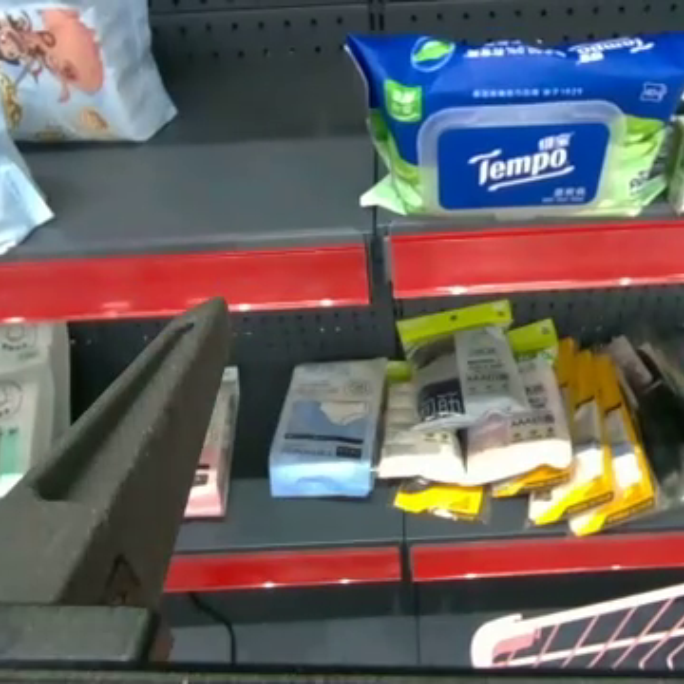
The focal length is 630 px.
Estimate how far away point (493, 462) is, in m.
0.701
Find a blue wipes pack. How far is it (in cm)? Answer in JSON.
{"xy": [527, 116], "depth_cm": 33.7}
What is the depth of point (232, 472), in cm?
76.3
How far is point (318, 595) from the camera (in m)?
1.018
